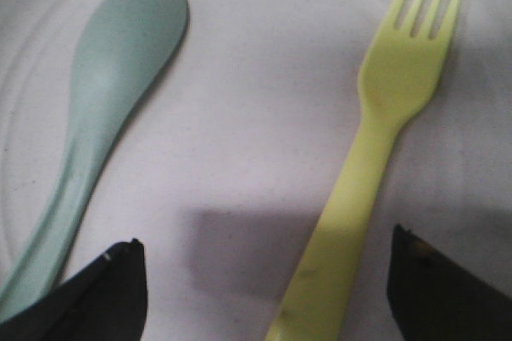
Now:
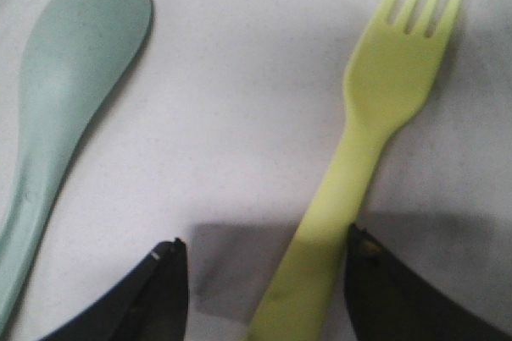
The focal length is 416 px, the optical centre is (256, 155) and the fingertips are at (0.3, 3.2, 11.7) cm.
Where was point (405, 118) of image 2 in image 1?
[414, 112]
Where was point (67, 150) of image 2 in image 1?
[110, 136]
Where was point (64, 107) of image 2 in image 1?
[110, 97]
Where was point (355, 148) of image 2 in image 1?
[370, 138]
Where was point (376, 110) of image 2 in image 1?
[388, 104]
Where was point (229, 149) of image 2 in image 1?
[253, 137]
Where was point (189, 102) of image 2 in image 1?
[218, 95]
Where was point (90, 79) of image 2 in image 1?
[133, 73]
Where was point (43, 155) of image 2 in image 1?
[89, 140]
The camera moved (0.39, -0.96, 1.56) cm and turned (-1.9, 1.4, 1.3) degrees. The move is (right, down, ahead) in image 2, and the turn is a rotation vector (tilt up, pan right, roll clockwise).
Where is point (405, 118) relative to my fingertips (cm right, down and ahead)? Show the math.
Match in image 1: (414, 112)
Lens distortion: small
With the camera's turn undone = (414, 112) rotated by (1.9, -1.4, -1.3) degrees = (402, 95)
Shift in y = 95 − 118 = -23 px
Pixels from centre = 95 − 155 = -60 px
Depth = (focal length × move down − pixels from centre × move ahead) ÷ shift = (416 × (-0.96) − (-60) × 1.56) ÷ (-23) = (-399.36 − (-93.6)) ÷ (-23) = -305.76 ÷ (-23) = 13.3 cm
Right of the camera = (x − centre x) × depth ÷ focal length = (405 − 256) × 13.3 ÷ 416 = 4.8 cm
Down from the camera = (y − centre y) × depth ÷ focal length = (118 − 155) × 13.3 ÷ 416 = -1.2 cm
From the fingertips = (right, down, depth) − fingertips = (4.8, -1.2, 13.3) − (0.3, 3.2, 11.7) = (4.5, -4.4, 1.6) cm
Between the fingers? no
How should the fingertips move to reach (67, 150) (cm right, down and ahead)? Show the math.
Match in image 1: (110, 136)
Lens distortion: small
With the camera's turn undone = (110, 136) rotated by (1.9, -1.4, -1.3) degrees = (98, 125)
Shift in x = 98 − 67 = 31 px
Pixels from centre = 98 − 256 = -158 px
Depth = (focal length × move right − pixels from centre × move ahead) ÷ shift = (416 × 0.39 − (-158) × 1.56) ÷ 31 = (162.24 − (-246.48)) ÷ 31 = 408.72 ÷ 31 = 13.2 cm
Right of the camera = (x − centre x) × depth ÷ focal length = (67 − 256) × 13.2 ÷ 416 = -6.0 cm
Down from the camera = (y − centre y) × depth ÷ focal length = (150 − 155) × 13.2 ÷ 416 = -0.2 cm
From the fingertips = (right, down, depth) − fingertips = (-6.0, -0.2, 13.2) − (0.3, 3.2, 11.7) = (-6.3, -3.4, 1.5) cm
Between the fingers? no
